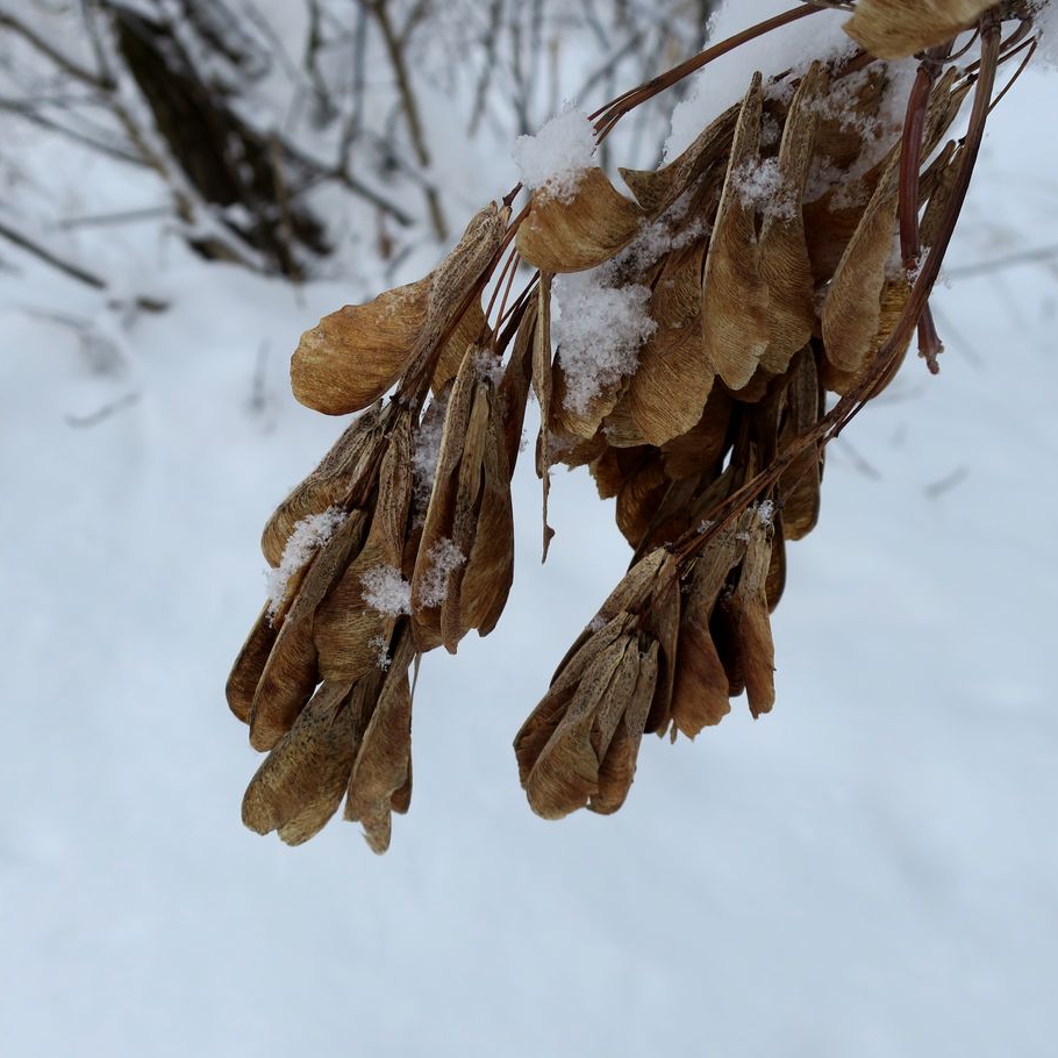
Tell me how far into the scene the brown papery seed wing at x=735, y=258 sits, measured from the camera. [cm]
The brown papery seed wing at x=735, y=258 sits about 11.2 cm away.
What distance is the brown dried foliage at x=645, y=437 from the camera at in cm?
Maybe 12.4 cm.
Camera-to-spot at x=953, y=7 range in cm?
It's 8.8 cm away.
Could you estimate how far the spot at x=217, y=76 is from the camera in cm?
About 43.6 cm.
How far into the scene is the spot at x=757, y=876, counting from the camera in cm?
Roughly 23.1 cm from the viewpoint.
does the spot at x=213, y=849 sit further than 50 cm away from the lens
no
